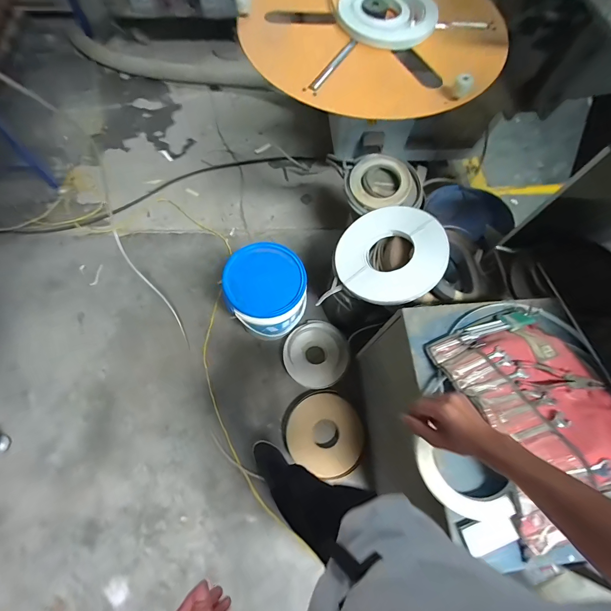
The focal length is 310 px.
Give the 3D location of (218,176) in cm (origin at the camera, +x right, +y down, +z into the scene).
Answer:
(-49.5, -73.7, 175.6)

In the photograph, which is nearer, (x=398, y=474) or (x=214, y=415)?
(x=398, y=474)

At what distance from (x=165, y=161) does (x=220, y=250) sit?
669 mm

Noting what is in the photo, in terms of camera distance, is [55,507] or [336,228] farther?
[336,228]

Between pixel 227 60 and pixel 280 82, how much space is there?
6.100 ft

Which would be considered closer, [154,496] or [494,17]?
[494,17]

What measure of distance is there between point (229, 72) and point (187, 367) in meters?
2.089

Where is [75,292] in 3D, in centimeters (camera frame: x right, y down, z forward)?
(-107.5, -6.2, 144.4)

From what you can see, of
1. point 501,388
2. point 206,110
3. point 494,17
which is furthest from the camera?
point 206,110

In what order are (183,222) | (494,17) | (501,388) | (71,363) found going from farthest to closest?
(183,222) > (71,363) > (494,17) > (501,388)

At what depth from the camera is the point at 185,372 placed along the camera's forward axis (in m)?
1.347

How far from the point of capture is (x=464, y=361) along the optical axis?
73.9 cm

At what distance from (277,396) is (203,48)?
92.78 inches

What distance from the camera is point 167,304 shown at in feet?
4.517

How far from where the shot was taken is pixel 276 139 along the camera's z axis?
1.809 meters

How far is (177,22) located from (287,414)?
2.524 m

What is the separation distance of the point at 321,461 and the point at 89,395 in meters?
1.004

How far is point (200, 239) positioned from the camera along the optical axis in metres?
1.585

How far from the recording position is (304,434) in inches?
49.11

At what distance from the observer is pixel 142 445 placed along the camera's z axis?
48.67 inches

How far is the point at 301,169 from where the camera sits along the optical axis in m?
1.693

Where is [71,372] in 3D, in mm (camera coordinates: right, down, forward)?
(-971, 280, 1282)

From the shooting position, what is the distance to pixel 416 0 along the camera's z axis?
0.810 m
